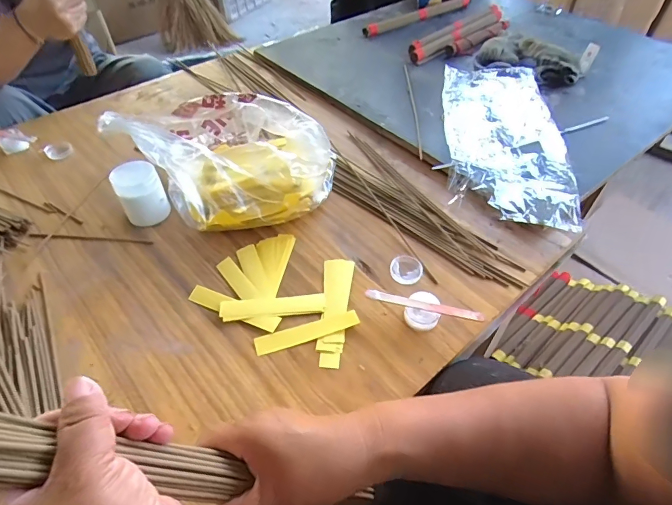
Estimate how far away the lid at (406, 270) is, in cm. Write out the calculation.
Opposite edges: (389, 270), (423, 270)
Real span ~ 4.1 cm
Apparent span = 423 - 389 = 34 px
Focal length ~ 400 px
Distance = focal length * real span / apparent span = 400 * 4.1 / 34 = 48.2 cm
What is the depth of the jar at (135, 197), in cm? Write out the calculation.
Opposite edges: (125, 162), (156, 225)
Real span ~ 9.1 cm
Apparent span = sqrt((156 - 125)**2 + (225 - 162)**2) = 70 px
Distance = focal length * real span / apparent span = 400 * 9.1 / 70 = 52.0 cm
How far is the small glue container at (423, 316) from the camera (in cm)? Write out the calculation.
Opposite edges: (421, 290), (421, 331)
Real span ~ 4.3 cm
Apparent span = 331 - 290 = 41 px
Distance = focal length * real span / apparent span = 400 * 4.3 / 41 = 42.0 cm
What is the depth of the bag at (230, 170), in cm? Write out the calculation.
Opposite edges: (98, 118), (332, 185)
Real span ~ 32.6 cm
Apparent span = sqrt((332 - 98)**2 + (185 - 118)**2) = 243 px
Distance = focal length * real span / apparent span = 400 * 32.6 / 243 = 53.7 cm
